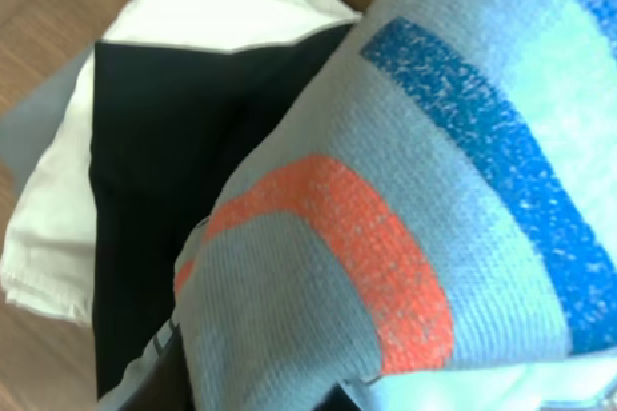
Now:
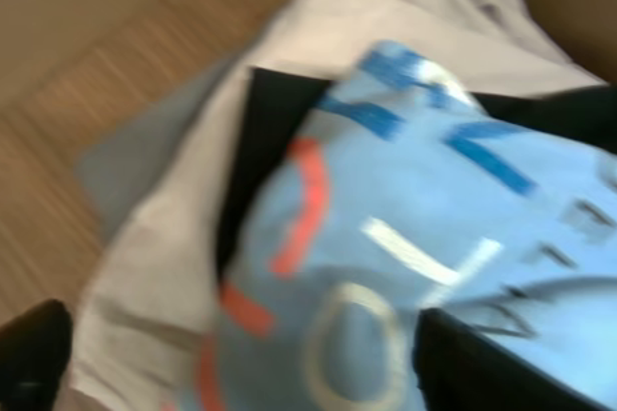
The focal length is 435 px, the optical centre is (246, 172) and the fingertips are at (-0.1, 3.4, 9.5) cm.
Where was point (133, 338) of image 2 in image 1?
[47, 254]
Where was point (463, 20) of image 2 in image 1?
out of view
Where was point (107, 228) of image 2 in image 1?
[19, 183]
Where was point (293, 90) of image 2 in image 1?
[133, 57]
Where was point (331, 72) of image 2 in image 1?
[166, 40]
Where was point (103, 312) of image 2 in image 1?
[21, 240]
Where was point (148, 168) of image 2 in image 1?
[46, 131]
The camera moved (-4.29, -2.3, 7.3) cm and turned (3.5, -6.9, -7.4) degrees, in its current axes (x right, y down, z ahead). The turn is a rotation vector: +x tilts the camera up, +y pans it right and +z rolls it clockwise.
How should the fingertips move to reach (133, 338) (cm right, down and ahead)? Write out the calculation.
In image 1: (47, 254)
Lens distortion: small
Without the rotation = (47, 254) rotated by (-3.5, 6.9, 7.4) degrees = (95, 255)
Parallax in y = 255 - 338 = -83 px
Pixels from centre = 255 - 172 = 83 px
Depth = (focal length * move down - pixels from centre * move ahead) / parallax = (435 * (-2.3) - 83 * 7.3) / (-83) = (-1000.5 - 605.9) / (-83) = -1606.4 / (-83) = 19.4 cm
Right of the camera = (x - centre x) * depth / focal length = (133 - 246) * 19.4 / 435 = -5.0 cm
Down from the camera = (y - centre y) * depth / focal length = (338 - 172) * 19.4 / 435 = 7.4 cm
Offset = (right, down, depth) - fingertips = (-5.0, 7.4, 19.4) - (-0.1, 3.4, 9.5) = (-4.9, 4.0, 9.9) cm
Would the fingertips close on that exact spot? no
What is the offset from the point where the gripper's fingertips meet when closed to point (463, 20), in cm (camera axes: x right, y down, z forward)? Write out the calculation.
In image 1: out of view, so can't triangulate
Depth ≈ 19.7 cm
Right of the camera = (x - centre x) * depth / focal length = (463 - 246) * 19.7 / 435 = 9.8 cm
Down from the camera = (y - centre y) * depth / focal length = (20 - 172) * 19.7 / 435 = -6.9 cm
Offset = (right, down, depth) - fingertips = (9.8, -6.9, 19.7) - (-0.1, 3.4, 9.5) = (9.9, -10.3, 10.2) cm
Would the fingertips close on that exact spot? no
